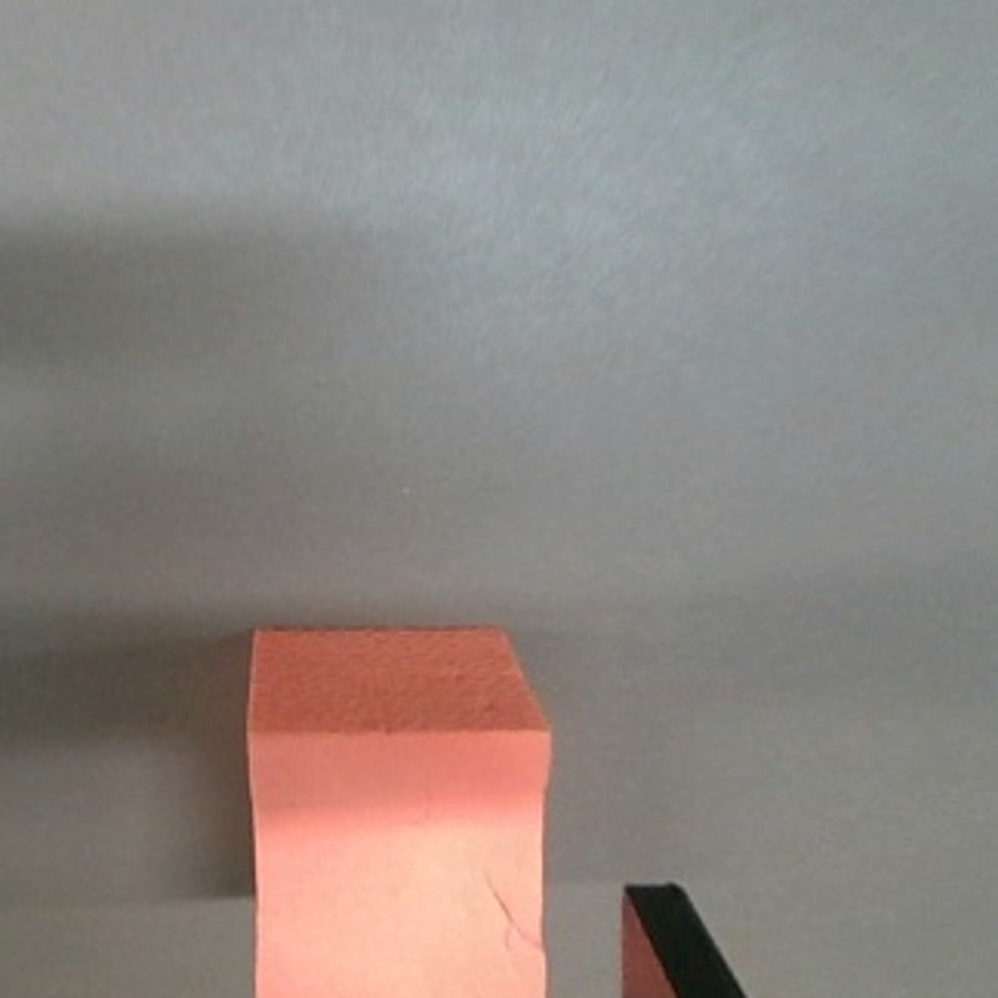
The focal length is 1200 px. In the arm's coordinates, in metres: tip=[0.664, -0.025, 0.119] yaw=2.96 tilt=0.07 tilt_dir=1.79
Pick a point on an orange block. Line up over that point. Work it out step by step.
Orange block: at (395, 737)
Spot straight below the gripper: (284, 711)
Offset right in the image ≈ 0.022 m
Offset up in the image ≈ -0.003 m
Image right, in the arm's axes = (cos(yaw), sin(yaw)) = (cos(2.96), sin(2.96)) = (-0.984, 0.181)
Image up, in the arm's axes = (-sin(yaw), cos(yaw)) = (-0.181, -0.984)
Move = offset right × image right + offset up × image up = 0.022 × (-0.984, 0.181) + (-0.003) × (-0.181, -0.984) = (-0.021, 0.007) m
Target = tip + move = (0.664, -0.025) + (-0.021, 0.007) = (0.643, -0.018) m
Length of the move = √((-0.021)² + 0.007²) = 0.022 m
Lined up already (within 0.02 m)? 0.022 ≥ 0.02, so no
